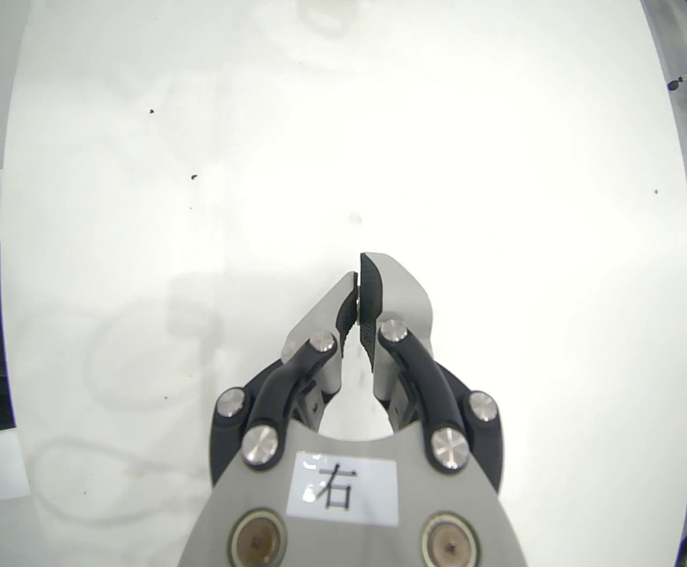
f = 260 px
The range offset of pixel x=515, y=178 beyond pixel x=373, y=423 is 29 millimeters.
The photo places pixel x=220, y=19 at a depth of 150 millimeters.
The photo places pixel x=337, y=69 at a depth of 162 millimeters.
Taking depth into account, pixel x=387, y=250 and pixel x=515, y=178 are 112 millimeters apart.
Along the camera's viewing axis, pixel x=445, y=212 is 169 millimeters out.
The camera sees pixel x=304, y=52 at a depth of 159 millimeters.
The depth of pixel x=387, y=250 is 161 millimeters.
